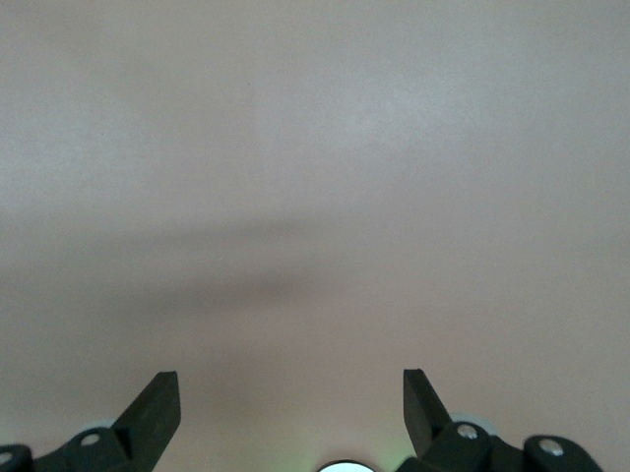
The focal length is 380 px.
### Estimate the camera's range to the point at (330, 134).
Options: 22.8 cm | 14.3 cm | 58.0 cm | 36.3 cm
58.0 cm

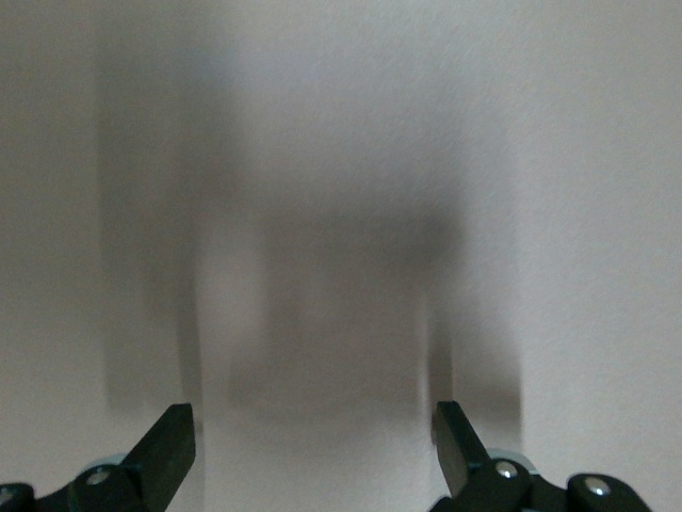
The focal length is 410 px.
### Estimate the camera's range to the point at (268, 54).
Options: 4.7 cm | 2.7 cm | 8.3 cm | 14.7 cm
14.7 cm

